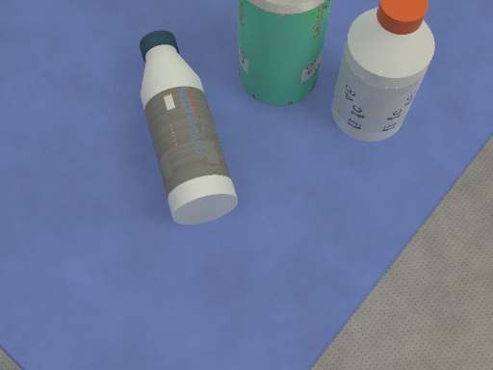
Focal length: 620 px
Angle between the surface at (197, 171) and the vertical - 87°
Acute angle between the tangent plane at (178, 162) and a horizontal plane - 25°
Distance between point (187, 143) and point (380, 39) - 5.9 inches
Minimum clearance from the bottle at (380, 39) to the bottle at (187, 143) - 3.8 inches
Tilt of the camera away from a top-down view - 24°
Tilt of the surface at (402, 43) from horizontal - 56°
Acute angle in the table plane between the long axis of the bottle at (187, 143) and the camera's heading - 16°
